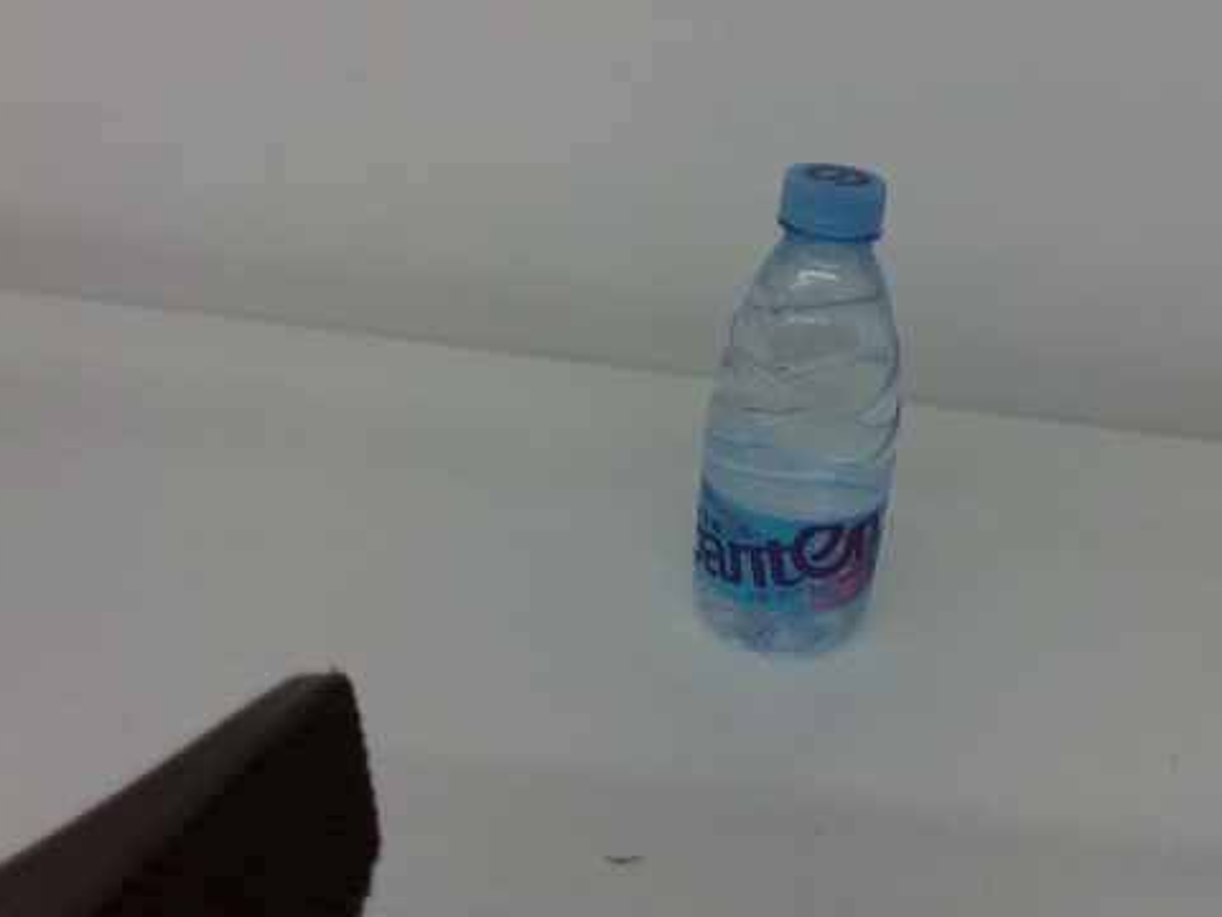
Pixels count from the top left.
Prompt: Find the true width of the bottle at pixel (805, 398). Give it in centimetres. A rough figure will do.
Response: 6cm

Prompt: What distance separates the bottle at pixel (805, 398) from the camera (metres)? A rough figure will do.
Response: 0.34m

